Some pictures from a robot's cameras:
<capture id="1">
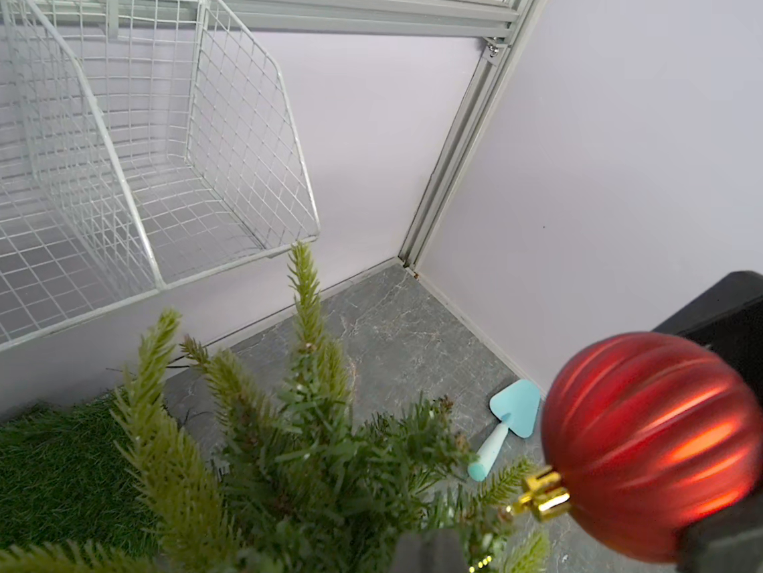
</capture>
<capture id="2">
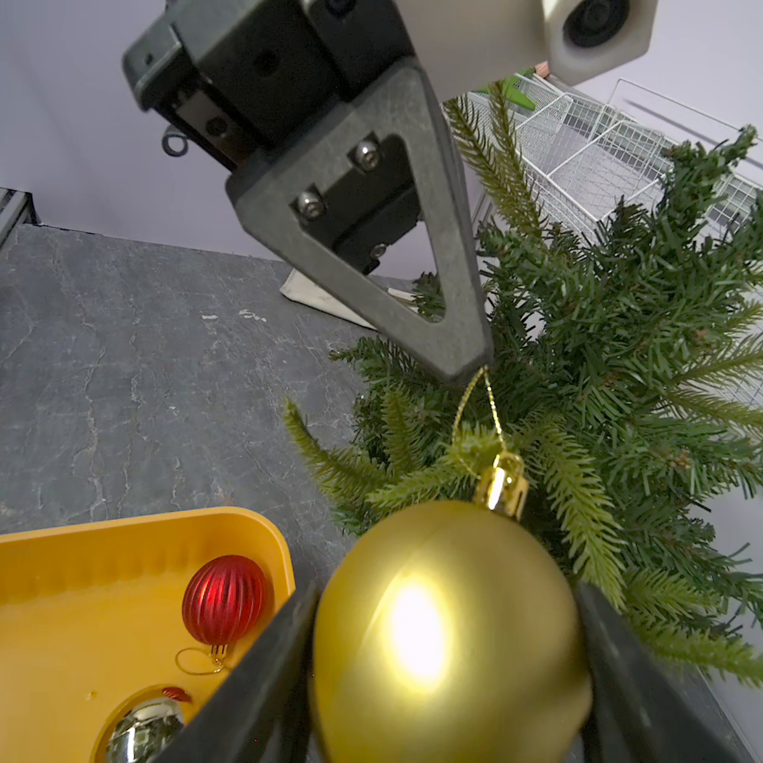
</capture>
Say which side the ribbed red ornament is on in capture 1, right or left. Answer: right
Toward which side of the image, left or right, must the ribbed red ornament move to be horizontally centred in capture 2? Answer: right
